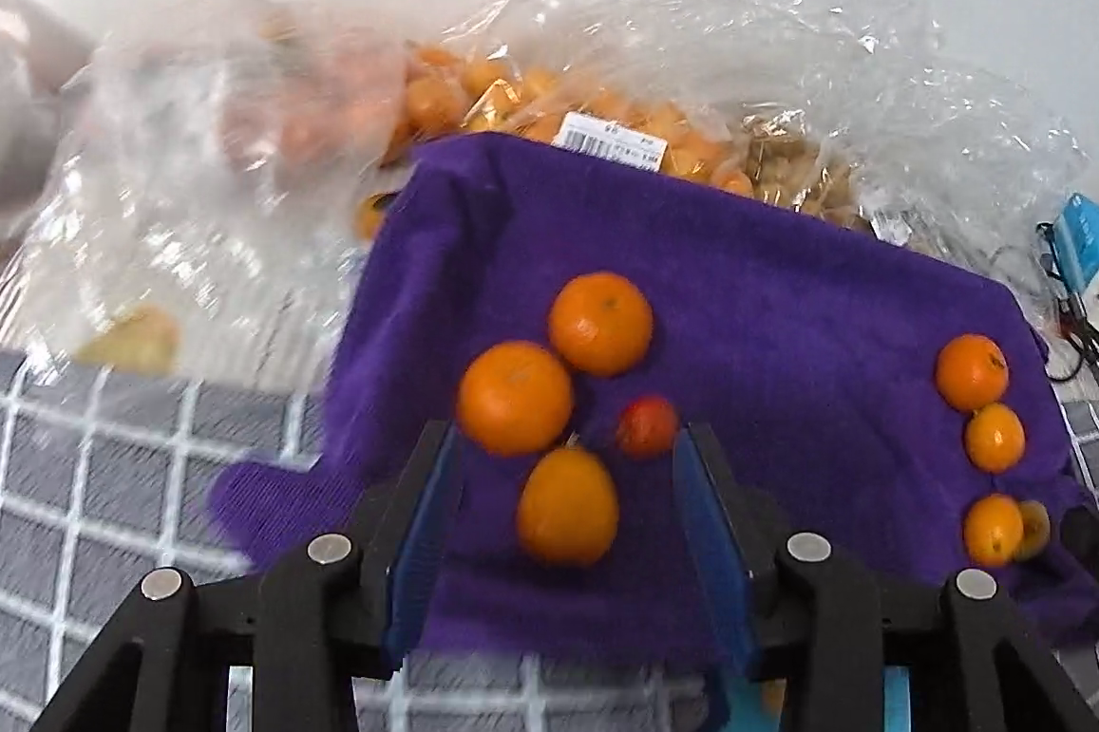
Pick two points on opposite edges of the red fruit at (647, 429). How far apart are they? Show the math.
True span ~ 2.2 cm
Edges: (647, 396), (647, 457)
Apparent span = 457 - 396 = 61 px
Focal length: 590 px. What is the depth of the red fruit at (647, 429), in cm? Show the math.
Distance from the camera = focal length * true span / apparent span = 590 * 2.2 / 61 = 21.3 cm
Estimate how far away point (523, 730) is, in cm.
14.2
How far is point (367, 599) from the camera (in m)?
0.066
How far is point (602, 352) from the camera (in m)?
0.220
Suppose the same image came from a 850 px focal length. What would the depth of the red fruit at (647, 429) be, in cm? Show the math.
Distance from the camera = focal length * true span / apparent span = 850 * 2.2 / 61 = 30.7 cm
